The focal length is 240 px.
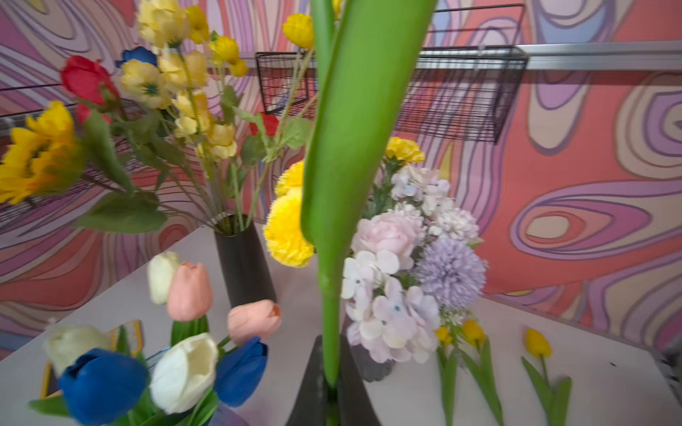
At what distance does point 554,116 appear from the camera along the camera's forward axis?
398mm

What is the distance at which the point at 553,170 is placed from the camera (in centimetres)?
42.9

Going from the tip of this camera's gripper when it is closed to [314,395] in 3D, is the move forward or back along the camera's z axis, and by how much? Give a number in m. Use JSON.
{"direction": "back", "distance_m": 0.031}

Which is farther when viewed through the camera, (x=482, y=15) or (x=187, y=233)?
(x=187, y=233)

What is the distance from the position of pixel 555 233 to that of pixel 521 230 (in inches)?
2.06

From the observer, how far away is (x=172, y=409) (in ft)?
0.471

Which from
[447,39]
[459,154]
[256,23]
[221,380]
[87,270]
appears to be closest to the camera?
[221,380]

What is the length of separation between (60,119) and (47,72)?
0.454 meters

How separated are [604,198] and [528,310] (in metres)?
0.272

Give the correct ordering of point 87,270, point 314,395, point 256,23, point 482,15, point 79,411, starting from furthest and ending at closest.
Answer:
1. point 87,270
2. point 256,23
3. point 482,15
4. point 79,411
5. point 314,395

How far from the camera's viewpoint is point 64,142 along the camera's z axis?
216mm

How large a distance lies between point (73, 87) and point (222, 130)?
0.174 metres

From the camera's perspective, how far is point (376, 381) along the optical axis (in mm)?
420

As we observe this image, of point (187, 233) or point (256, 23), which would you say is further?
point (187, 233)

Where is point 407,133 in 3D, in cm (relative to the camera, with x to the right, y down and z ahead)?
(17.1, -16.2, 52.1)

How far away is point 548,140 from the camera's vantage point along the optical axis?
415mm

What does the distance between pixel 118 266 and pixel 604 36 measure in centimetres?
110.2

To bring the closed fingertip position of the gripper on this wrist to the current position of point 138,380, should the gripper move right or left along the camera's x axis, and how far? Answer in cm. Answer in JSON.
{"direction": "left", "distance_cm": 12.7}

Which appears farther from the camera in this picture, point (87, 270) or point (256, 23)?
point (87, 270)

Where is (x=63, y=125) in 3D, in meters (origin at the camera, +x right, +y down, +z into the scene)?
(-0.246, -0.075, 0.219)

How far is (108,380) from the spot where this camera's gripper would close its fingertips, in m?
0.148

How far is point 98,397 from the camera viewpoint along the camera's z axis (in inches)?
5.38

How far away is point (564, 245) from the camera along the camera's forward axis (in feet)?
1.539

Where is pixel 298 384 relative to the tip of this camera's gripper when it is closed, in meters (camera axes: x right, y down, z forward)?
(-0.055, 0.231, 0.323)

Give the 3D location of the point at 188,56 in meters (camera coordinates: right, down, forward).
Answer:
(-0.173, -0.179, 0.293)

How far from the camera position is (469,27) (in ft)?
1.293

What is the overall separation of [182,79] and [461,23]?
43.8cm
